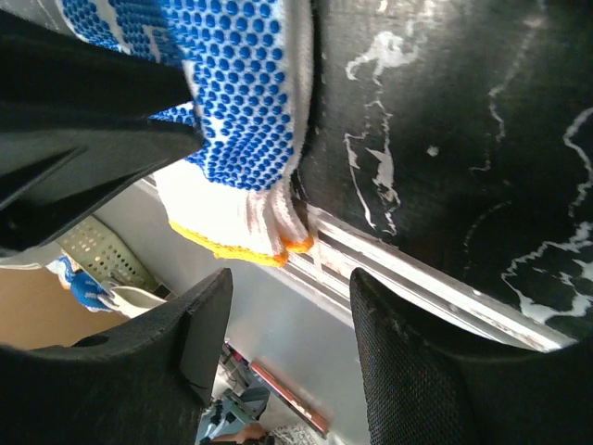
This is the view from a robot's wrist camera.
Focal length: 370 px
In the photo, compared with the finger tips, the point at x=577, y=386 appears lower.
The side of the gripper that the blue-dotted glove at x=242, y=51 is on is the left.
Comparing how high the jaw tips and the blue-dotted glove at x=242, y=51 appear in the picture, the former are lower.
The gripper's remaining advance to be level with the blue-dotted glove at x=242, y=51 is 19 millimetres.
